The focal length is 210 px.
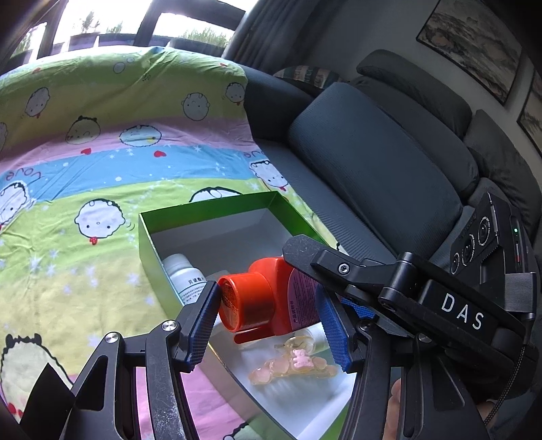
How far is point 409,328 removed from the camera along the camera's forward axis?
67mm

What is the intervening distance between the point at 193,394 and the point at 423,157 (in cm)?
81.2

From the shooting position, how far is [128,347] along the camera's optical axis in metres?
0.062

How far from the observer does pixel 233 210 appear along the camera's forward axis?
0.886 feet

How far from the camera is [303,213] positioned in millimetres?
440

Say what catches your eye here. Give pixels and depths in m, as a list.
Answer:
- dark grey sofa (373, 162): 0.572 m
- green box (203, 211): 0.231 m
- amber hair clip (294, 365): 0.169 m
- orange bottle (271, 294): 0.112 m
- cartoon-print sheet (102, 141): 0.301 m

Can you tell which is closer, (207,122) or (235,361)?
(235,361)

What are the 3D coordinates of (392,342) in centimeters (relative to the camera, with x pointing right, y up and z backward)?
(5.1, -4.5, -6.6)

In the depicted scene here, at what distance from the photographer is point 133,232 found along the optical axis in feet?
0.748

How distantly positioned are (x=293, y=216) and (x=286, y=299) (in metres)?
0.194

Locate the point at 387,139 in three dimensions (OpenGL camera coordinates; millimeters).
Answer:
(387, 301, -559)

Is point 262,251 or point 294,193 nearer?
point 262,251

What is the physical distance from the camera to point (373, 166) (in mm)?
573

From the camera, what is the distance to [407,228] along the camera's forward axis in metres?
0.539

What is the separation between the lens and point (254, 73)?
1.898 ft

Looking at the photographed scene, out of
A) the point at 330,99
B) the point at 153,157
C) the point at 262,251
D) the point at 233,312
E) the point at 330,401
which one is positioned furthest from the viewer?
the point at 330,99

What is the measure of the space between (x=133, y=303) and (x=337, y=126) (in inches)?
28.08

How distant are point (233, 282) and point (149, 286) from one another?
14.7 cm
